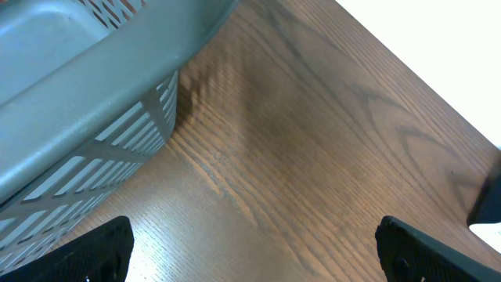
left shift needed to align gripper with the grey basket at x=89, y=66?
Yes.

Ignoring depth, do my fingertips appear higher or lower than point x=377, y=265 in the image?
Higher.

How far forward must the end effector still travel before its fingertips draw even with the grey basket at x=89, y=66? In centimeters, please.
Approximately 1.3 centimetres.

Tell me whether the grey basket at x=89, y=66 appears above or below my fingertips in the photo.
Above.

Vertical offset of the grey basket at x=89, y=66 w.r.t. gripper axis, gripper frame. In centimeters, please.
Up 5.8 centimetres.

